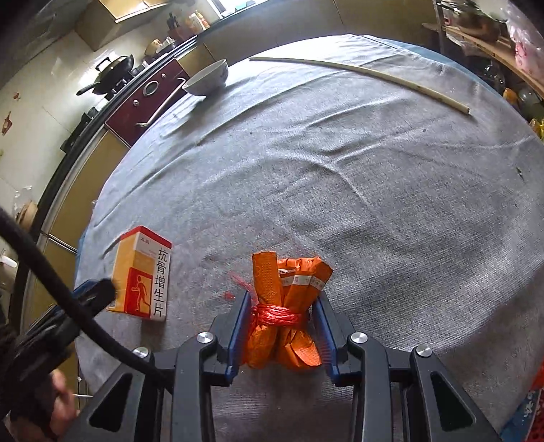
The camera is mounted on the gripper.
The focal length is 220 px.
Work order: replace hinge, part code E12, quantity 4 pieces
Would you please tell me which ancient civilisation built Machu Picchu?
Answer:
The Inca
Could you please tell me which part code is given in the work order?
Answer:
The part code in the work order is E12.
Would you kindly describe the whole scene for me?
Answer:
A table covered with a grey cloth stands in what looks like a kitchen, with cabinets and a counter along the left. A black gripper is closing around a shiny orange packet, while an orange and white box stands to the left. A long pale stick and a white bowl lie toward the far side of the table.
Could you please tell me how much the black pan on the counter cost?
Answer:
I'm sorry, but the photo doesn't show what the pan cost.
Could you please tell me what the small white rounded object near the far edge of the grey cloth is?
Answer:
A bowl
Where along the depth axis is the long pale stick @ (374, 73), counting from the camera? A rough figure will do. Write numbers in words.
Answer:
nine inches
